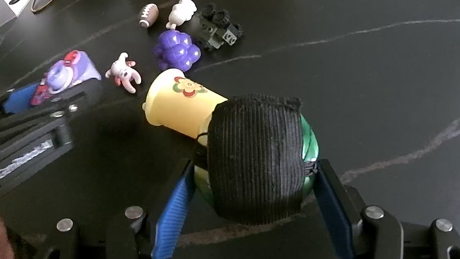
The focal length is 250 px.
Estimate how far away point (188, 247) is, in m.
0.138
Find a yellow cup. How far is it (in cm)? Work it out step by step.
Pixel: (179, 104)
Edge pixels: (167, 126), (194, 82)
Apparent span = √((194 - 167)² + (126 - 82)²) = 52 px
Real span ≈ 3.4 cm
Distance = focal length × real span / apparent span = 250 × 3.4 / 52 = 16.3 cm
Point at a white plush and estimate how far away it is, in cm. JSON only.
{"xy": [183, 10], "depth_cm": 22.6}
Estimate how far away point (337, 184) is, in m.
0.089
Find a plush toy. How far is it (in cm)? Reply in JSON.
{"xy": [120, 71], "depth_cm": 19.1}
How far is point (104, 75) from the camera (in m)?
0.221
